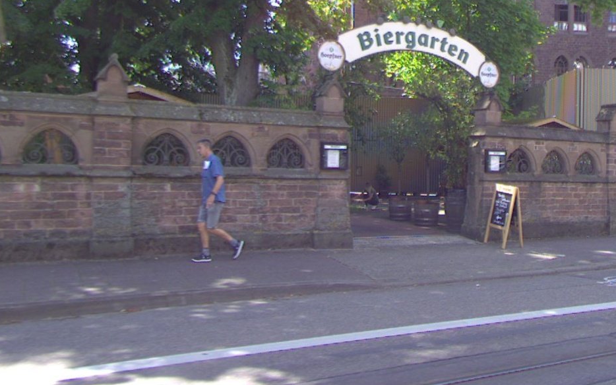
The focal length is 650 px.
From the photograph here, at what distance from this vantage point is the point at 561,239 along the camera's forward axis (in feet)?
40.7

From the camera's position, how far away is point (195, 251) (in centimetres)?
960

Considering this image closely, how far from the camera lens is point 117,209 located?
396 inches

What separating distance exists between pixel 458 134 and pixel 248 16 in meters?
4.91

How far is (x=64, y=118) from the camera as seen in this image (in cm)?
983

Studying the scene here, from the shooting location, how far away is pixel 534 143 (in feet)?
43.5

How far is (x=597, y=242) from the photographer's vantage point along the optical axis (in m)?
12.2

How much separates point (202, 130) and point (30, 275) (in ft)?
10.9

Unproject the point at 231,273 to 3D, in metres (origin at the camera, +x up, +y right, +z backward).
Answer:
(-1.01, -0.96, -8.69)

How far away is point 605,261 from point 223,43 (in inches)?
334

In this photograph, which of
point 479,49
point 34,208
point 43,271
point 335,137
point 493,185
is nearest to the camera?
point 43,271

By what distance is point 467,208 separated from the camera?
12712 mm

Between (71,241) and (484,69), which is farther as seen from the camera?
(484,69)

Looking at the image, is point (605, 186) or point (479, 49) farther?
point (479, 49)

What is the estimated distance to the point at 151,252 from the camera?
33.1 feet

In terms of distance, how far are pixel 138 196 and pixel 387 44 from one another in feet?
16.7

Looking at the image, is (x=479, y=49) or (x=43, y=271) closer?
(x=43, y=271)

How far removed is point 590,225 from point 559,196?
1.06 meters

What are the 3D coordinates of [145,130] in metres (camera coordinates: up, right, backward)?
(0.92, -2.42, -10.28)

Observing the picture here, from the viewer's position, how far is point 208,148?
32.3 ft

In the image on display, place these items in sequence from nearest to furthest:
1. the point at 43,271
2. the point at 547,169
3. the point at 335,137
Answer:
the point at 43,271
the point at 335,137
the point at 547,169

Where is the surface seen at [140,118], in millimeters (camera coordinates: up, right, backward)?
(1082, -2478, -10243)

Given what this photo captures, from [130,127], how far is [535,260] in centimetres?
672
